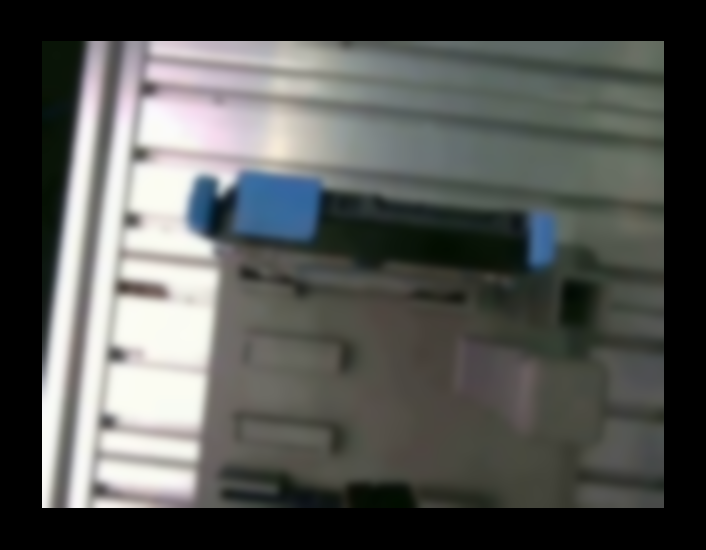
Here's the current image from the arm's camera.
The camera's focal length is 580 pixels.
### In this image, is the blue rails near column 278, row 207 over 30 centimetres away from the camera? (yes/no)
No

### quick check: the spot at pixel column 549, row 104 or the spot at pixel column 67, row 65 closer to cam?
spot at pixel column 549, row 104

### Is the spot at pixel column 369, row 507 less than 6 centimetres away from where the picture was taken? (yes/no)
No

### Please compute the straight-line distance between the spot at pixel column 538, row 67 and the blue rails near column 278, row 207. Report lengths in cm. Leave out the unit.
24

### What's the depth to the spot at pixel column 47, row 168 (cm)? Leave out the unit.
116

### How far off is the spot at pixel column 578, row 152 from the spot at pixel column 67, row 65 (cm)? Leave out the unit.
115

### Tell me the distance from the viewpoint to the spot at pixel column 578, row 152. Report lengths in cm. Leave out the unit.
35

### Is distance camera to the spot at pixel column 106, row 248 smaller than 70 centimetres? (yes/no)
Yes

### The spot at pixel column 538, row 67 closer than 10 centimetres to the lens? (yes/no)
No

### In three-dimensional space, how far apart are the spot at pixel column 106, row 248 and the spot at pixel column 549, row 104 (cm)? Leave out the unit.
28

